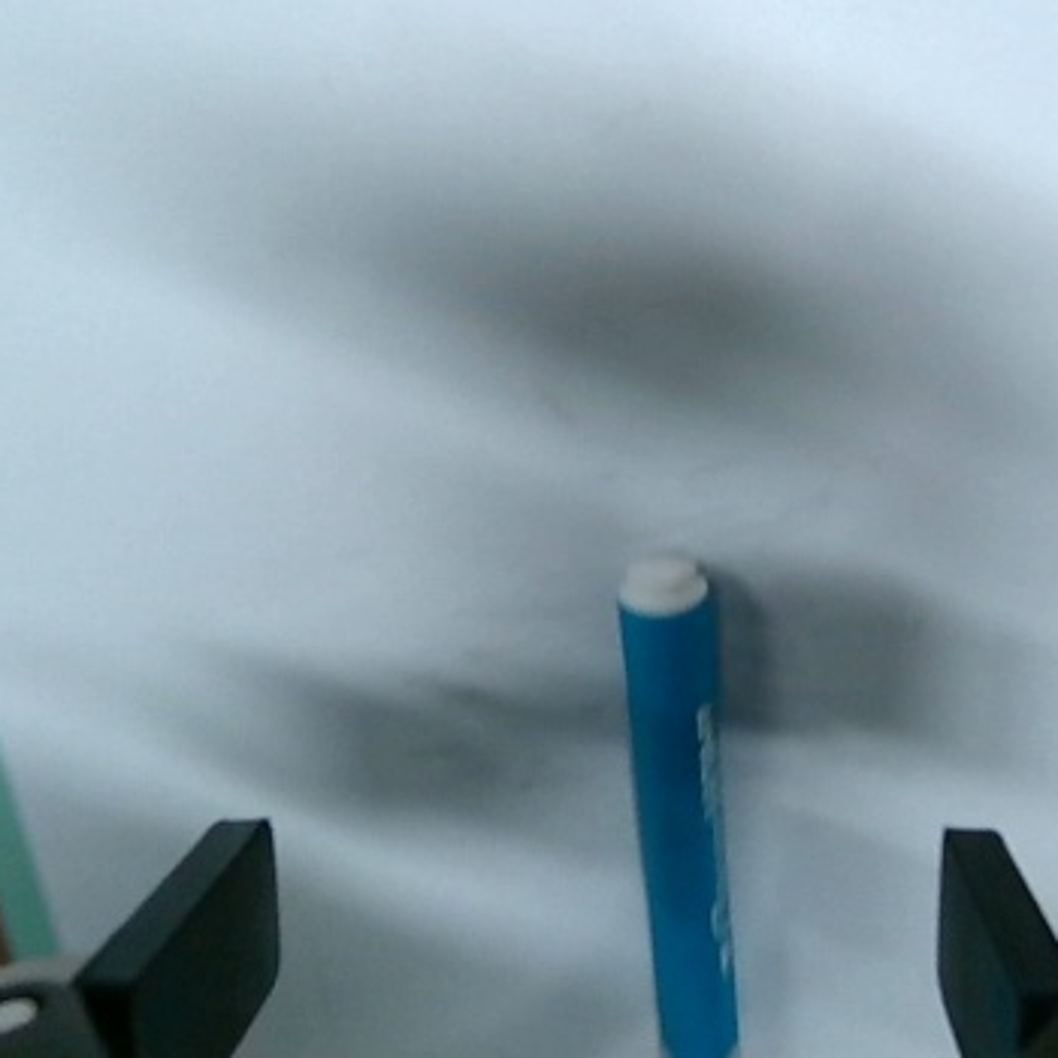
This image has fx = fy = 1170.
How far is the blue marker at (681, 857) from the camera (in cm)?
21.4
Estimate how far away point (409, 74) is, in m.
0.18
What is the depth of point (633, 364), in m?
0.20
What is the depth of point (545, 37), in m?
0.18
